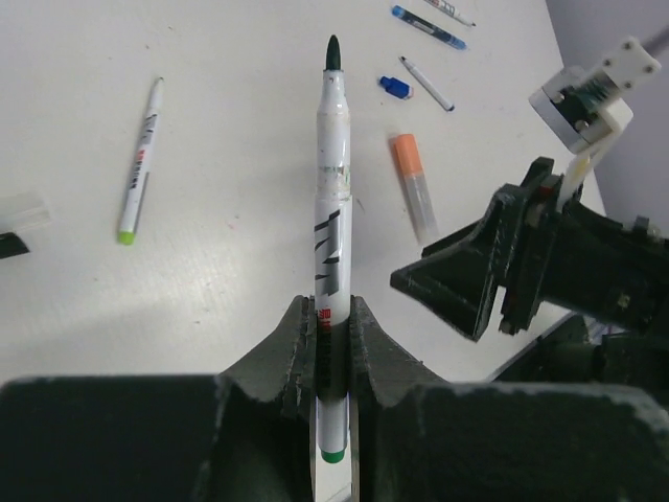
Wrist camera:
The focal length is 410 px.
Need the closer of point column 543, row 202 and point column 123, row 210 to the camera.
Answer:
Point column 543, row 202
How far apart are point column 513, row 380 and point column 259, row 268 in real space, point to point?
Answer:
0.348 metres
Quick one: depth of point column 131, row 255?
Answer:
0.289 metres
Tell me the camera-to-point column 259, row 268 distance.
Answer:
0.340 metres
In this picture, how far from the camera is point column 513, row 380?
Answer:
0.493 metres
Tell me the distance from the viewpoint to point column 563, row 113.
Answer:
0.204 metres
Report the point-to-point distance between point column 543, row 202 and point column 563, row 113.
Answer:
0.046 metres
